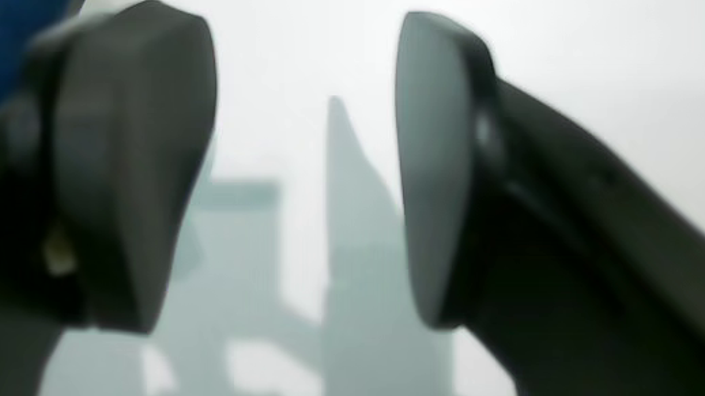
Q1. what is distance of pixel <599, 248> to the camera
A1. roughly 70 mm

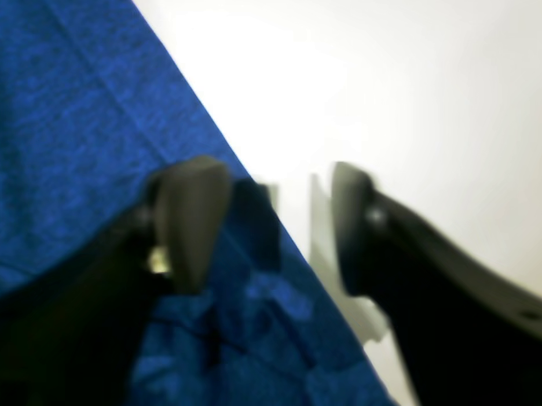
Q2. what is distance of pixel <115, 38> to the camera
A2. roughly 130 mm

